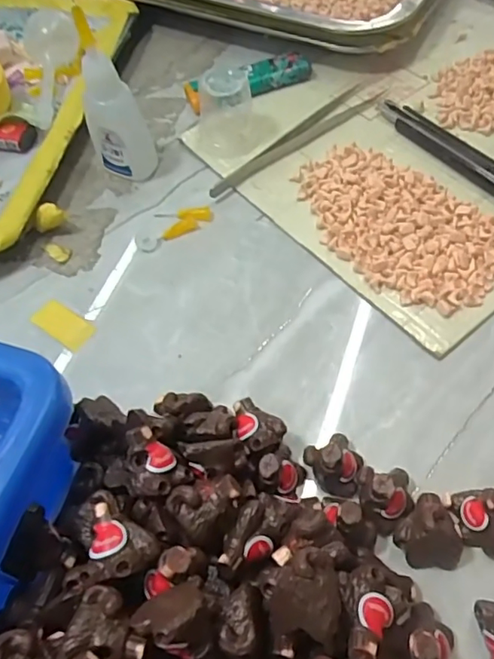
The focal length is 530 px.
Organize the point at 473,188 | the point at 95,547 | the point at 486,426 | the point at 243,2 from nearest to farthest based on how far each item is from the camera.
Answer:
the point at 95,547, the point at 486,426, the point at 473,188, the point at 243,2

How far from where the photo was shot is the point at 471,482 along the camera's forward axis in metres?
0.201

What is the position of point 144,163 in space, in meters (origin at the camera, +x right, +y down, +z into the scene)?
(-0.057, -0.092, 0.297)

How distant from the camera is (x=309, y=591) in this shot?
0.147 m

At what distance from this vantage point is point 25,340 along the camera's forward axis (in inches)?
9.95

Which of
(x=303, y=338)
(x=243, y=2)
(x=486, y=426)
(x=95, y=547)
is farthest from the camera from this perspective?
(x=243, y=2)

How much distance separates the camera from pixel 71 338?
0.251m

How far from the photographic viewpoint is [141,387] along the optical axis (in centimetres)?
23.5

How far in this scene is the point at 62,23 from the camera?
1.159 ft

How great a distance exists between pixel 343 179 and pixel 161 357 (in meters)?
0.136

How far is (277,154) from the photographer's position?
0.298m

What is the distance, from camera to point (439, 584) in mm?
183

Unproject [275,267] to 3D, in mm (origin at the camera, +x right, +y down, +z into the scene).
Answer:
(14, -31, 265)

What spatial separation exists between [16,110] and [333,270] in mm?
231

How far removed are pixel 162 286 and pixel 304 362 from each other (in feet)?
0.269

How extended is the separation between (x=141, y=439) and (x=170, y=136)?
0.709 feet

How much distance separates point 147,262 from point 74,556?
14.6 centimetres

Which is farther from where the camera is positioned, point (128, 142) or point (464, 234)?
point (128, 142)

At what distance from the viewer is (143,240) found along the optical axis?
278mm

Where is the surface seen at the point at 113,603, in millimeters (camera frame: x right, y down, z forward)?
(-36, 74, 145)

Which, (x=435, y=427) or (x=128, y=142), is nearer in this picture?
(x=435, y=427)

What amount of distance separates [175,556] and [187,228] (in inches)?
6.89
